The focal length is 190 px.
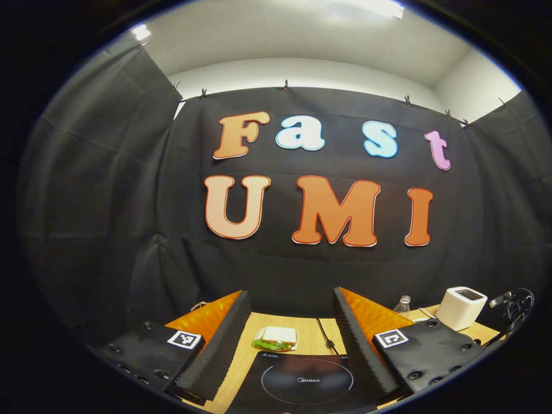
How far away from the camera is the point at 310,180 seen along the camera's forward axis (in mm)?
697

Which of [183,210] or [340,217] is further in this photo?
[183,210]

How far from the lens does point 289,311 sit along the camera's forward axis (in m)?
0.642

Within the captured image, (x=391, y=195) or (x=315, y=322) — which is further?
(x=391, y=195)

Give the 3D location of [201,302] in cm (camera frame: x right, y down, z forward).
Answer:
(-38.3, 53.8, 74.1)

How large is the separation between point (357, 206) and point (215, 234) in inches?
23.25

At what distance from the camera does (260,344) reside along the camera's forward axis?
1.241 ft

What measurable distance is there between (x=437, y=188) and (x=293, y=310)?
906 mm

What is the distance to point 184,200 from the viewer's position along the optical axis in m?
0.772

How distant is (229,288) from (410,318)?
0.802 m

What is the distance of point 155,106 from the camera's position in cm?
69.9

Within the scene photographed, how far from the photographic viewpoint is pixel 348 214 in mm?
644

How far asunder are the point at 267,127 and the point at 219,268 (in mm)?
774

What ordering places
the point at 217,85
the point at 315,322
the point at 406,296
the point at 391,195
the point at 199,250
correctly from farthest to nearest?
1. the point at 217,85
2. the point at 199,250
3. the point at 391,195
4. the point at 315,322
5. the point at 406,296

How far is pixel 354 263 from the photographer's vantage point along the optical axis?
62.6cm

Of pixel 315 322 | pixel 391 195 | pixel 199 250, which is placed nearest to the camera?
pixel 315 322

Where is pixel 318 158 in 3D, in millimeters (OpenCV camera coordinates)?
(178, -232, 723)

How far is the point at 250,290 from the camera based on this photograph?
2.249ft

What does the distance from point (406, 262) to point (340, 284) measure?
1.016 ft

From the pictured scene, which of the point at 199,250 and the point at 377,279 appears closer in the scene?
the point at 377,279

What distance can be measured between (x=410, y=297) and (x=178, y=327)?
2.971 feet

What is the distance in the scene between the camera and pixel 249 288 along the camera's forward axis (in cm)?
68.7

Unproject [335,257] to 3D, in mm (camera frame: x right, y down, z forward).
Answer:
(225, 221, 642)
